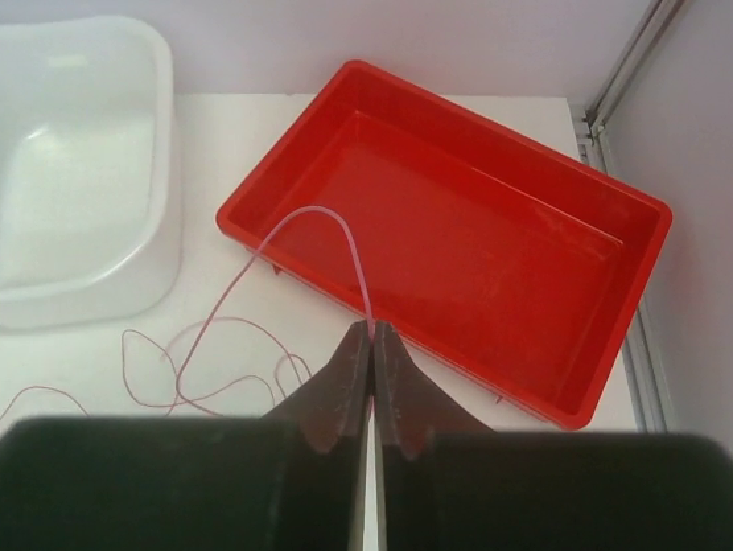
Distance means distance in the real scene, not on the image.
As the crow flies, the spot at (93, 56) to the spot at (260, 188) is 10.8 in.
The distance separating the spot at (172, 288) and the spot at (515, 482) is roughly 25.5 in.
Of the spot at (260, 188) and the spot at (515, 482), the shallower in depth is the spot at (515, 482).
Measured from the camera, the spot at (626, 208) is 24.4 in away.
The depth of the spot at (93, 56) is 25.3 in.
